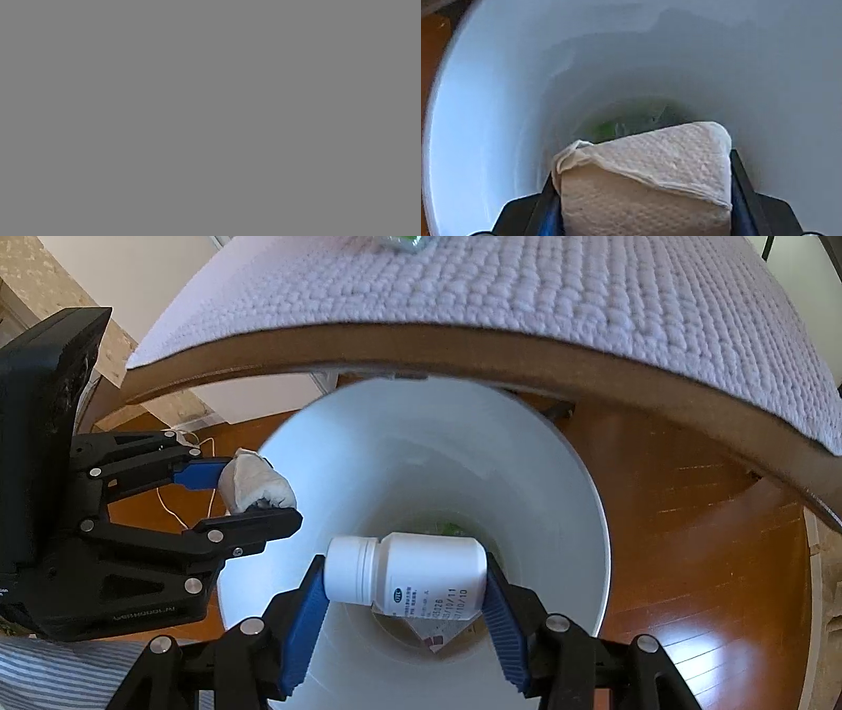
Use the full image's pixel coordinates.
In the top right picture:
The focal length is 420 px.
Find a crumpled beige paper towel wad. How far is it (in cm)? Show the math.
Pixel: (647, 188)
Edges: (562, 215), (730, 187)
Apparent size = sqrt((730 - 562)^2 + (215 - 187)^2) = 170 px
Real size ≈ 3.7 cm
Depth = focal length * real size / apparent size = 420 * 3.7 / 170 = 9.1 cm
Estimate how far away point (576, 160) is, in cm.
9.0
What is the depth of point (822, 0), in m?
0.238
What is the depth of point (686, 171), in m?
0.087
